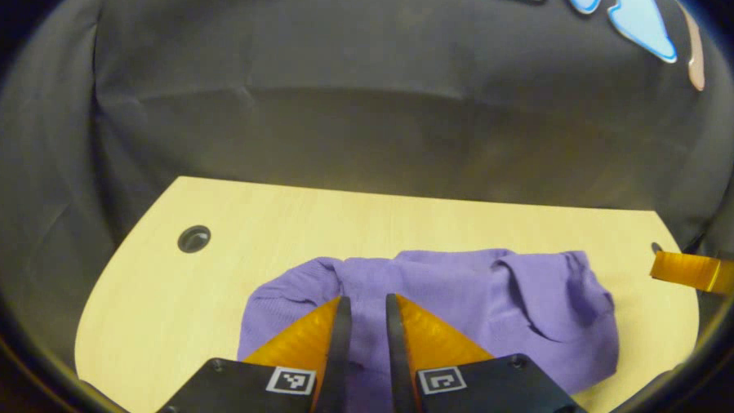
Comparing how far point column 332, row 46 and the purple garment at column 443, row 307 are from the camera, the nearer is the purple garment at column 443, row 307.
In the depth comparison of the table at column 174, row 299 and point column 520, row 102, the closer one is the table at column 174, row 299.
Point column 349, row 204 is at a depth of 414 mm.
